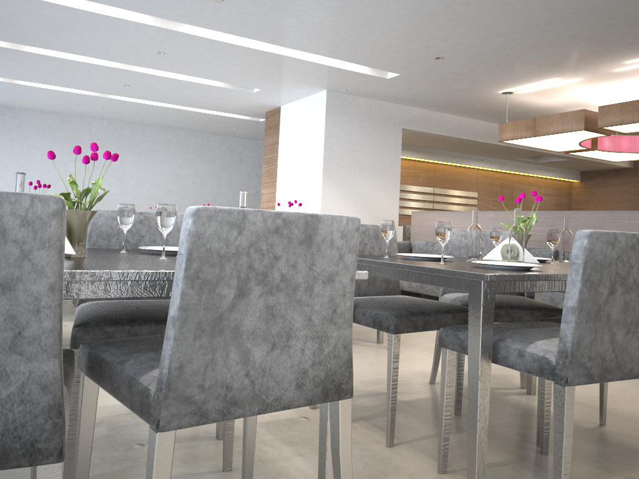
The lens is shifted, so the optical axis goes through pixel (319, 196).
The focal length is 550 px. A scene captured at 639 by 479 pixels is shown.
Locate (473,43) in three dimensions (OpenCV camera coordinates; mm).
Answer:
(1421, -1406, 5095)

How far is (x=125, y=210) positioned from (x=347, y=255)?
741 mm

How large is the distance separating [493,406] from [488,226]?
12.3 ft

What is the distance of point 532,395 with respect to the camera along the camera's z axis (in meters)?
2.58

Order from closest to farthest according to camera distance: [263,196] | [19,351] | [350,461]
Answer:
1. [19,351]
2. [350,461]
3. [263,196]

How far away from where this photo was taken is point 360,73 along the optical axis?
6.22 meters

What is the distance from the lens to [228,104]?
819cm

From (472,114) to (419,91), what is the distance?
1.50m

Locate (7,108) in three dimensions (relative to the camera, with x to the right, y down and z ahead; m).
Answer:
(-5.18, -1.46, 9.18)

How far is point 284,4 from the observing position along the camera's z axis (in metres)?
4.39

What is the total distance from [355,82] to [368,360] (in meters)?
4.20

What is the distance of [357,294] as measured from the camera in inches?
91.5

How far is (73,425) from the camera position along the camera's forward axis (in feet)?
4.78

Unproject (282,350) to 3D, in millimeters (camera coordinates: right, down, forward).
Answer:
(-69, 294, 1048)

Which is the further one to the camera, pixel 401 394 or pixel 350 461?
pixel 401 394

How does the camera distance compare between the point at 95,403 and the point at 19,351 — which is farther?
the point at 95,403

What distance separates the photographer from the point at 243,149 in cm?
1132

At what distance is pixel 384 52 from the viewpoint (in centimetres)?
545

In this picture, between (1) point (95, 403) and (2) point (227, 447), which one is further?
(2) point (227, 447)

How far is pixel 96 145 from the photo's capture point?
4.32ft

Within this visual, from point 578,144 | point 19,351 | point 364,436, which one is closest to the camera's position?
point 19,351

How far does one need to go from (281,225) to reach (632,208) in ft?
36.8

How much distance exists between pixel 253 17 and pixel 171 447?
4.26m
